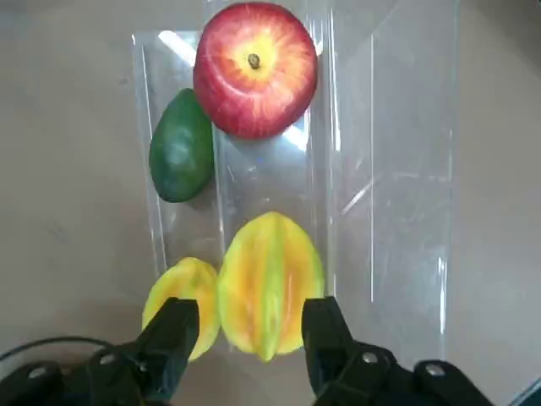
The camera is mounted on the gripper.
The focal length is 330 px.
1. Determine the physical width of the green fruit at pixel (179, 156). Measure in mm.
51 mm.
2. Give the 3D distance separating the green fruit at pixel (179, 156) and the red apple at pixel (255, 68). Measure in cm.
11.1 cm.
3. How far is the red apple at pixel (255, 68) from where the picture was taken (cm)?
18.2 cm.
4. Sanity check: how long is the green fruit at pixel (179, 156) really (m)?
0.093 m.
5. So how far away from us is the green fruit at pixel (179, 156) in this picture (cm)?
26.4 cm.
